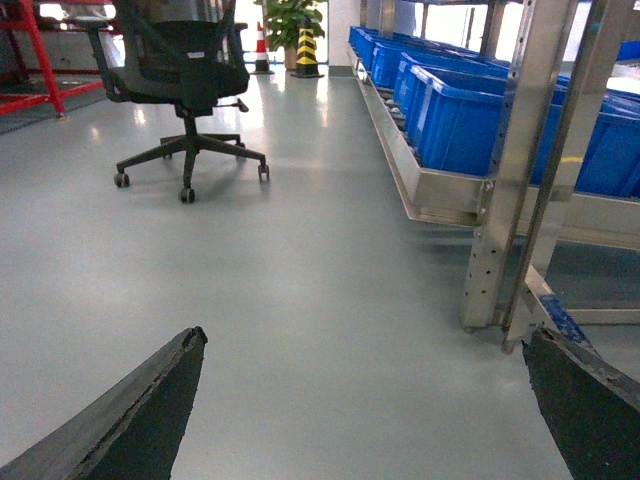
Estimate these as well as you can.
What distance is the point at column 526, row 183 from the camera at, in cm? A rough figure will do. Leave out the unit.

72

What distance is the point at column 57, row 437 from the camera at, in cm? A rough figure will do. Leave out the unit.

7

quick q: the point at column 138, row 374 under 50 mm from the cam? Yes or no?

no

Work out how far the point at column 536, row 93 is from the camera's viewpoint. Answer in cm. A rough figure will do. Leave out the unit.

64

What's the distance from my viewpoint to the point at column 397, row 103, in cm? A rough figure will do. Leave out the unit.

138

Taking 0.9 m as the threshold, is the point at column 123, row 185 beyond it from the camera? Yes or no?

yes

